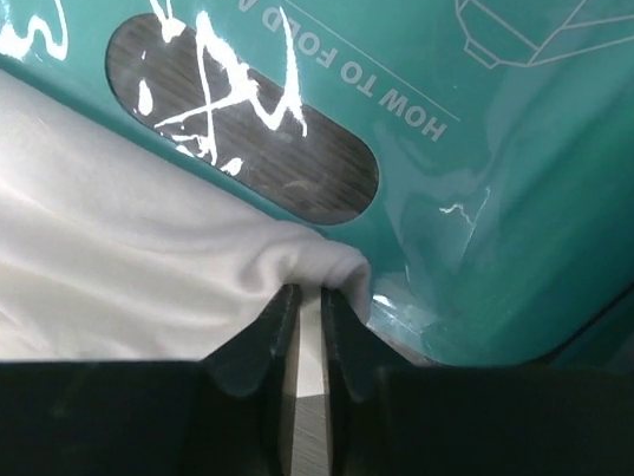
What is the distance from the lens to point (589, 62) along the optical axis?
116 millimetres

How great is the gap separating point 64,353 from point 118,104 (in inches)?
3.54

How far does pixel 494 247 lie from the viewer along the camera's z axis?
141 millimetres

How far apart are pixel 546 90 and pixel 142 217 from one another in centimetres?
11.8

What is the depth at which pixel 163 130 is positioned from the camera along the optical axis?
0.436ft

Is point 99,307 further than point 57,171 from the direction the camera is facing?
Yes

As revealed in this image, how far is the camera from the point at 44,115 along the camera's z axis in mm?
129

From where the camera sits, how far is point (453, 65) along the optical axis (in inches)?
4.68

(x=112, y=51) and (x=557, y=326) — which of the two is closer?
(x=112, y=51)

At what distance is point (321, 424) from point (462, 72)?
137 mm

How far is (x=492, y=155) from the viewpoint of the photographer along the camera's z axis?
0.422 feet

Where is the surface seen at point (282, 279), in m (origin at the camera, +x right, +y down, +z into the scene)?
(-0.010, 0.013, 0.141)

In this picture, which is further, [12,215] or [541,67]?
[12,215]

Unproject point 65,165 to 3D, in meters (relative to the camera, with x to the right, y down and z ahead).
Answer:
(-0.073, -0.021, 0.133)

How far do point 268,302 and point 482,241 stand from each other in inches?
2.69

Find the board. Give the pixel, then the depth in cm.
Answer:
[529,131], 12.5 cm

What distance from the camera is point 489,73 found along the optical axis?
0.119 metres

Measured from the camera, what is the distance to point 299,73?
0.403ft
